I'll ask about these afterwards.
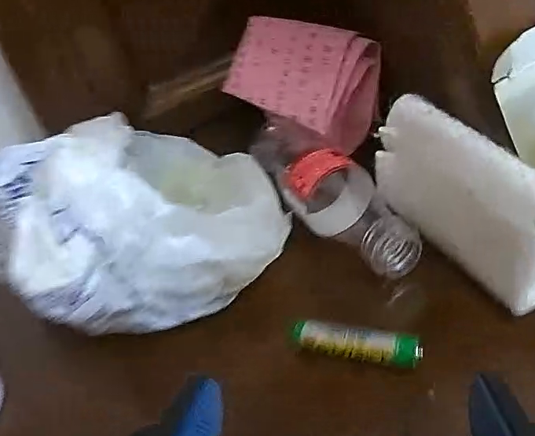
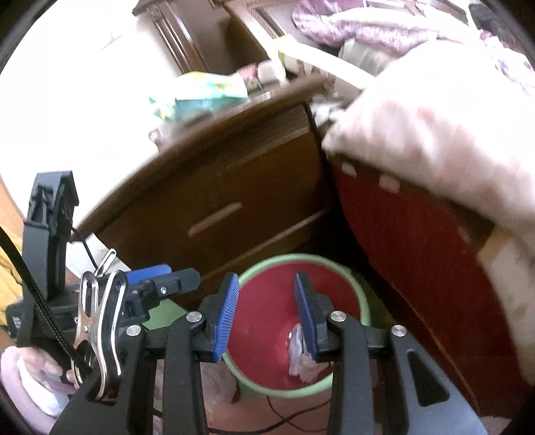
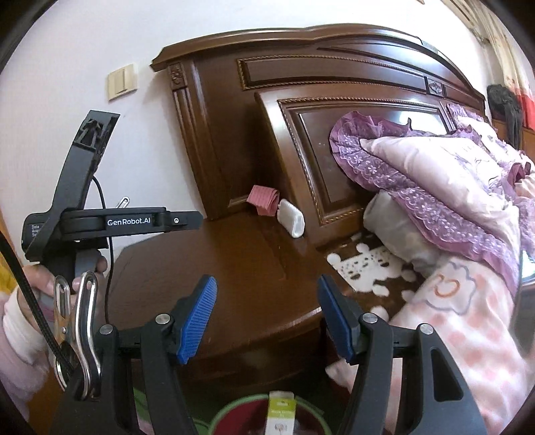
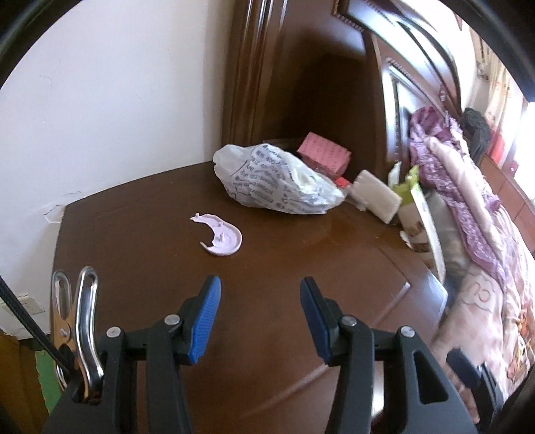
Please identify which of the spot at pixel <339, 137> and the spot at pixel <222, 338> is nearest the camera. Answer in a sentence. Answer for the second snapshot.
Out of the spot at pixel <339, 137> and the spot at pixel <222, 338>, closest to the camera is the spot at pixel <222, 338>.
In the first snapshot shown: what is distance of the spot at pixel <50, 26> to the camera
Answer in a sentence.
Looking through the camera, the spot at pixel <50, 26> is about 23 centimeters away.
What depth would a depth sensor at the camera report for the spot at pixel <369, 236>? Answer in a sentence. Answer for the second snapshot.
The spot at pixel <369, 236> has a depth from the camera of 29 centimeters.
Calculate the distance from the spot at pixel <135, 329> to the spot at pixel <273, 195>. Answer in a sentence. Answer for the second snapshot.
The 3D distance between the spot at pixel <135, 329> and the spot at pixel <273, 195> comes to 28 centimeters.
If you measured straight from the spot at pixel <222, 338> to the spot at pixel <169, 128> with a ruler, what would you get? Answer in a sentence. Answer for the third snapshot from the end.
The distance separating the spot at pixel <222, 338> and the spot at pixel <169, 128> is roughly 33 centimeters.
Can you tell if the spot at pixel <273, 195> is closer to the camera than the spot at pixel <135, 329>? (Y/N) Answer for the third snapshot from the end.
N
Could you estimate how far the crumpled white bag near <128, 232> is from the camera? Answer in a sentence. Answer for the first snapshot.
The crumpled white bag near <128, 232> is at a depth of 16 centimeters.
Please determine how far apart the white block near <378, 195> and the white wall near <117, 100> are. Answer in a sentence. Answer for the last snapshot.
The estimated distance from the white wall near <117, 100> to the white block near <378, 195> is 40 centimeters.
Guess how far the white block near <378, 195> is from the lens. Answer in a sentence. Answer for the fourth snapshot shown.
The distance from the camera to the white block near <378, 195> is 27 centimeters.
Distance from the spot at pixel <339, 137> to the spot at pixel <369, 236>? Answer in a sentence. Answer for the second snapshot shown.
The segment joining the spot at pixel <369, 236> and the spot at pixel <339, 137> has a length of 17 centimeters.
